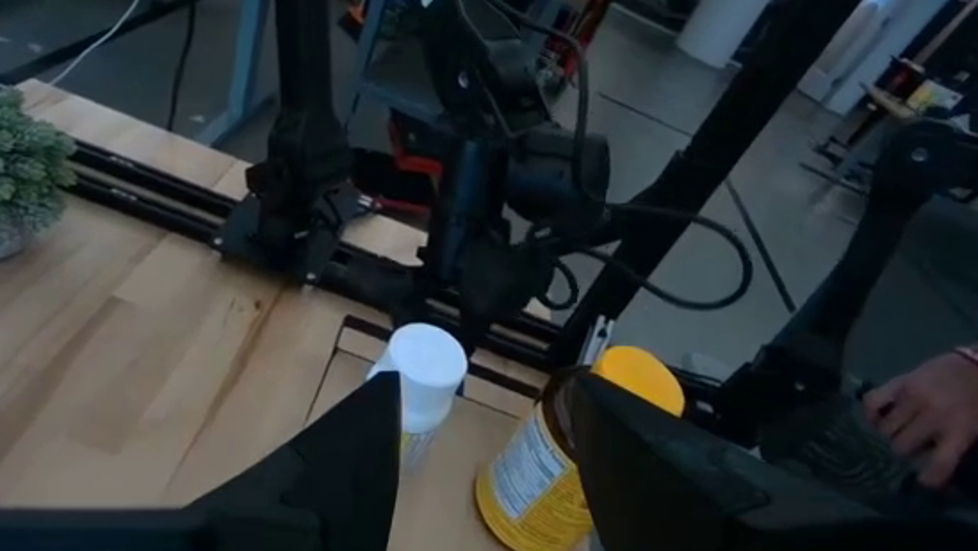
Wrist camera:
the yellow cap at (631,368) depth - 29.2 cm.
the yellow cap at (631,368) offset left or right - Right by 8.7 cm.
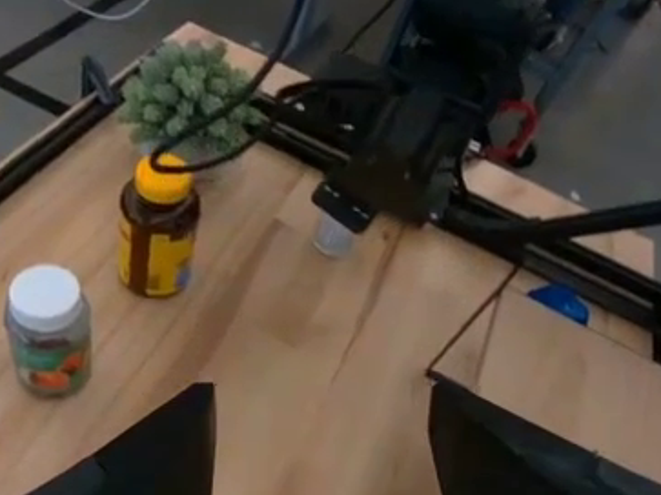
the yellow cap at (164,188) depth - 49.6 cm.
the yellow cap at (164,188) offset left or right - Left by 10.5 cm.
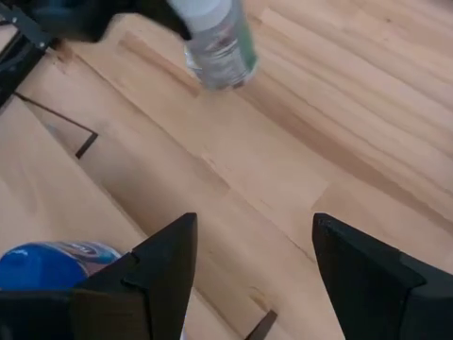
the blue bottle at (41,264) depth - 21.8 cm.
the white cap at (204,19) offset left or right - Left by 3.2 cm.
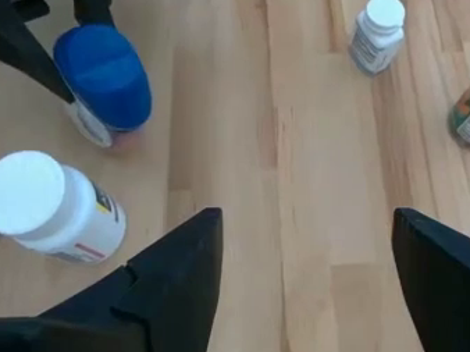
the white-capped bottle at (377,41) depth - 47.0 cm.
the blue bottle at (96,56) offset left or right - Left by 10.7 cm.
